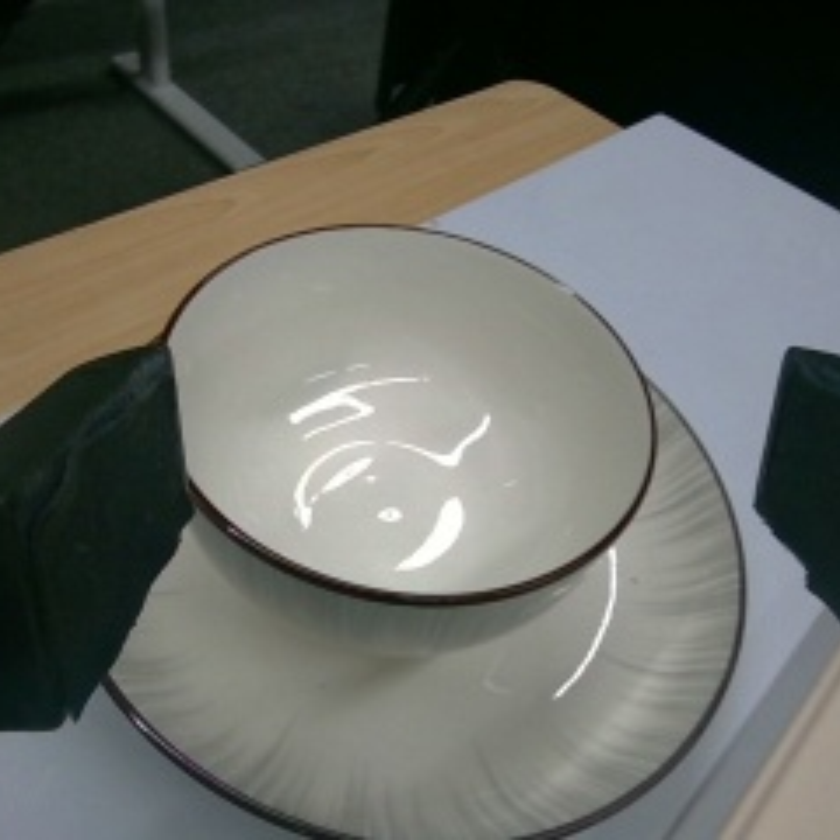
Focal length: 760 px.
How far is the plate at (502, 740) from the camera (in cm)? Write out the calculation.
Real size ≈ 14.9 cm
Opposite edges: (166, 754), (739, 569)
Size in the image = √((739 - 166)² + (754 - 569)²) = 602 px
Depth = focal length · real size / size in the image = 760 · 14.9 / 602 = 18.8 cm
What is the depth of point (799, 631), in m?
0.233
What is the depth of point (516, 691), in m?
0.200
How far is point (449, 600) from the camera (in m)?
0.139
